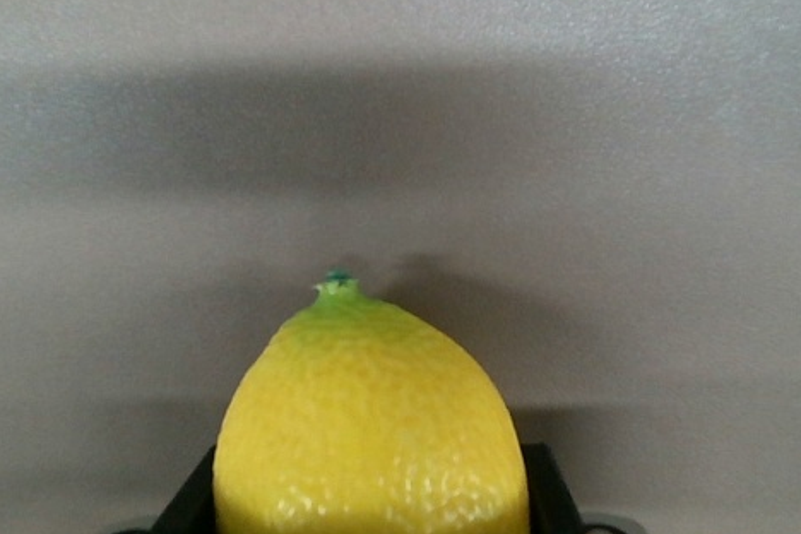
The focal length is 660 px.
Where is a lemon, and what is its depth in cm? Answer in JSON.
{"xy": [370, 485], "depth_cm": 10.9}
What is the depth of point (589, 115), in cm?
14.0
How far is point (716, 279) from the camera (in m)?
0.147
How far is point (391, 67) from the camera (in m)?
0.141
